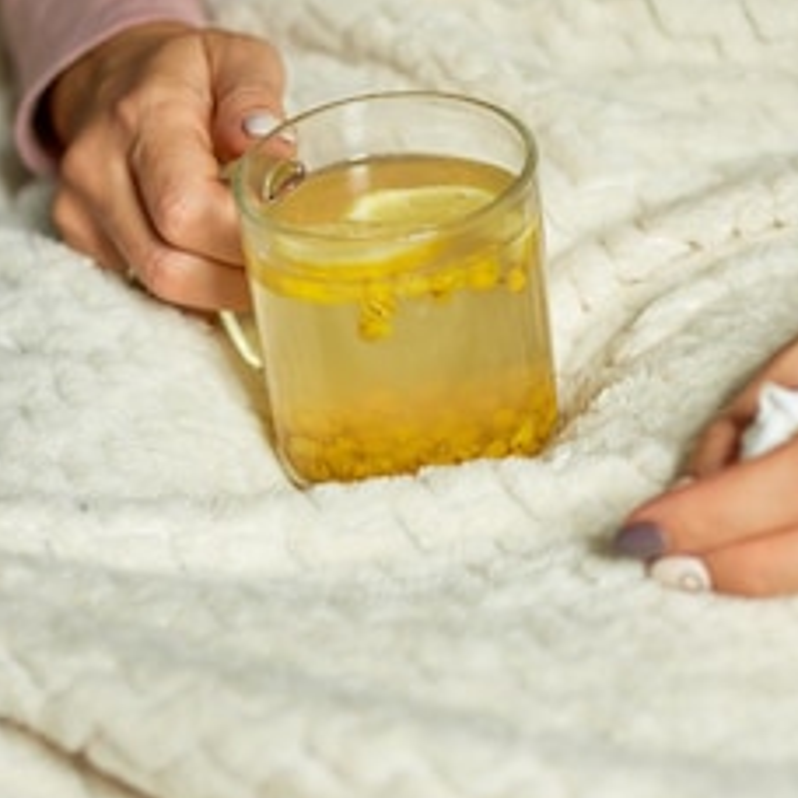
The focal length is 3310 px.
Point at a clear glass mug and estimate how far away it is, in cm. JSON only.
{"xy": [397, 285], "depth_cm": 85.6}
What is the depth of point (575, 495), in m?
0.879
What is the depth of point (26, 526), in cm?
88.0
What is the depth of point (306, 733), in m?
0.791
